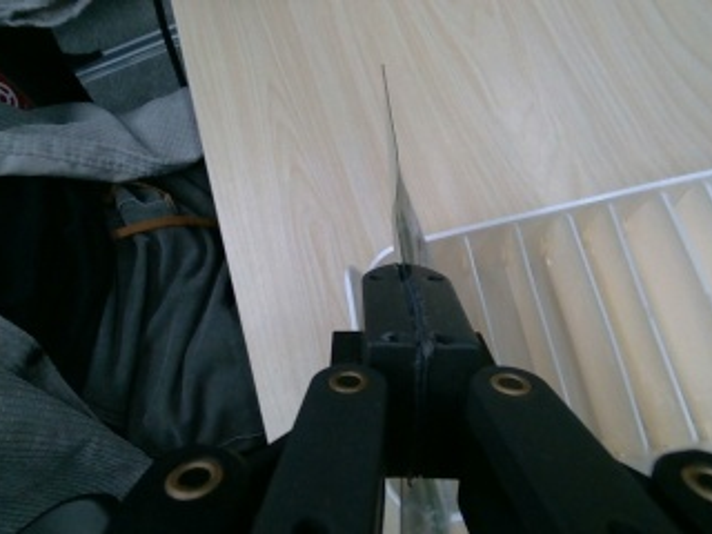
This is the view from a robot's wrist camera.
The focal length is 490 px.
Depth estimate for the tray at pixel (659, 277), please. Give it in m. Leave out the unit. 0.296
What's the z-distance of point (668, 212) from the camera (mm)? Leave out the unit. 286
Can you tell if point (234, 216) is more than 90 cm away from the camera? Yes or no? no
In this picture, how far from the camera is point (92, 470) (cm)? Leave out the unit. 40.2
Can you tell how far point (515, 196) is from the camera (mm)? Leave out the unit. 336
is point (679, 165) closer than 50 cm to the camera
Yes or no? yes
